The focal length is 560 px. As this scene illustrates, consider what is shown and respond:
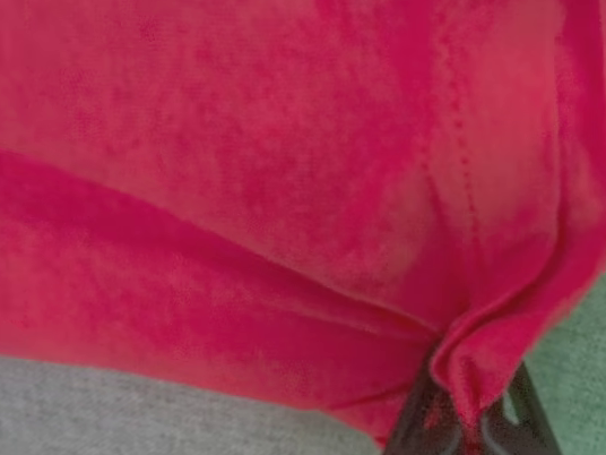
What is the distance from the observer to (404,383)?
91 millimetres

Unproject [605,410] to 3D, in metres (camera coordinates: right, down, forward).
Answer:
(0.051, 0.031, 0.085)

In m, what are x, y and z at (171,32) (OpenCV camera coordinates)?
(-0.018, -0.028, 0.089)

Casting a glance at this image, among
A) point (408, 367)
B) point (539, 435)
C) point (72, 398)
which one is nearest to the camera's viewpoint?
point (539, 435)

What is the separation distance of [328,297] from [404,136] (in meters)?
0.03

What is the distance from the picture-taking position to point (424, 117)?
7.9 centimetres

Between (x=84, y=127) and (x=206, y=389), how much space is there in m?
0.05

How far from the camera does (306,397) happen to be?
97 mm

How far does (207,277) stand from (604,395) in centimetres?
6.9

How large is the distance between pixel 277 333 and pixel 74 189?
0.04 metres

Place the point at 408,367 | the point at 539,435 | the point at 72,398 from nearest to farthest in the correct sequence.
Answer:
the point at 539,435, the point at 408,367, the point at 72,398

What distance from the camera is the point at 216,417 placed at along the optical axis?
0.11 meters

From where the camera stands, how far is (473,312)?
81mm

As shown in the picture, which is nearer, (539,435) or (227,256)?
(539,435)

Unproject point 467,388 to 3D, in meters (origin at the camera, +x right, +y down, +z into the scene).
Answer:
(0.024, 0.024, 0.079)

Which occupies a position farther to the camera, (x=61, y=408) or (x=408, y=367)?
(x=61, y=408)

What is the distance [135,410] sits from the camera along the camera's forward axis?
114 mm

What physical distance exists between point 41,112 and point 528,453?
87 mm

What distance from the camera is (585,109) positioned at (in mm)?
71

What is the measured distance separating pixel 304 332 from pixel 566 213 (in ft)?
0.15

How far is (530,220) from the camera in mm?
76

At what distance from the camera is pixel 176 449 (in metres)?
0.11
